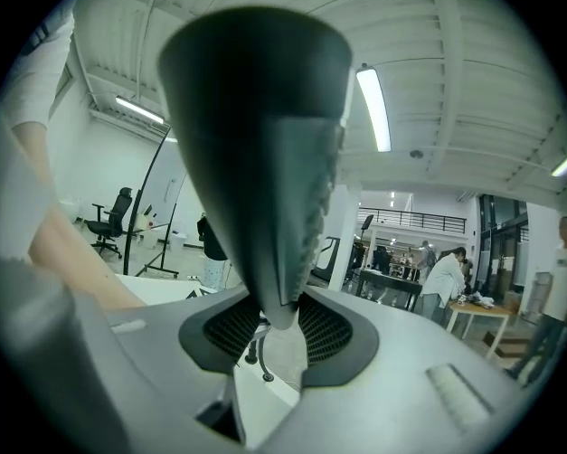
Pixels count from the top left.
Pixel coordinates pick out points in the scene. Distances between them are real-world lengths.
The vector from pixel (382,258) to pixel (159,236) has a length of 6.34 m.
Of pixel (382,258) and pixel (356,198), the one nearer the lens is pixel (356,198).
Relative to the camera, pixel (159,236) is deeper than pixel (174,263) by 0.58 m.
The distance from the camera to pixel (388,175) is 2.28 m.
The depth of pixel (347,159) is 2.45 m.
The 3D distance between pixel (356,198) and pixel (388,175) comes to 0.82 m.
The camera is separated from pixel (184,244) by 3.57 m.
